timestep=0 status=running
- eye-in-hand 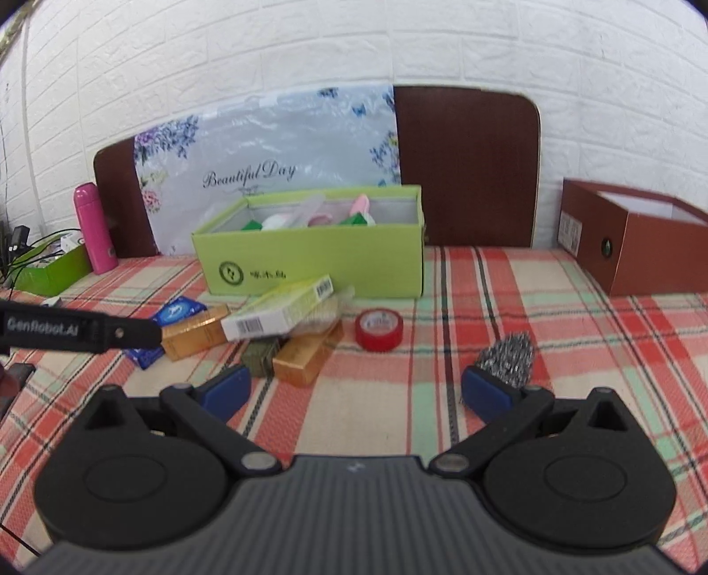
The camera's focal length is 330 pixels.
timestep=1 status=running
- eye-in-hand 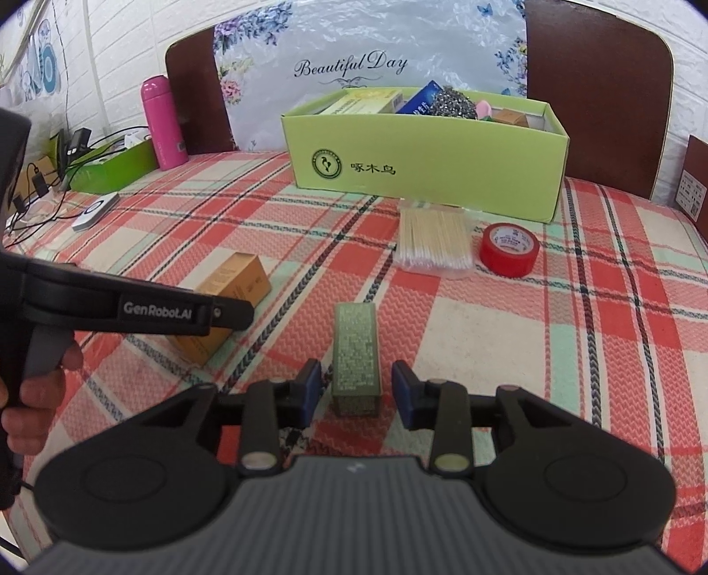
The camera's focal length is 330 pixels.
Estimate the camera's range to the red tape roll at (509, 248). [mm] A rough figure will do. about 225 millimeters
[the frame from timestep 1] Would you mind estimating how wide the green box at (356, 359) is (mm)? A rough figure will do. about 22 millimeters
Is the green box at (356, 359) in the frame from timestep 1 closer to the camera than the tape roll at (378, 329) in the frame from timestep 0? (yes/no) yes
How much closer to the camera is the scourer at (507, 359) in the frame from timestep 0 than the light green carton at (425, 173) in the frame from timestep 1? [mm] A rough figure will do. 65 millimeters
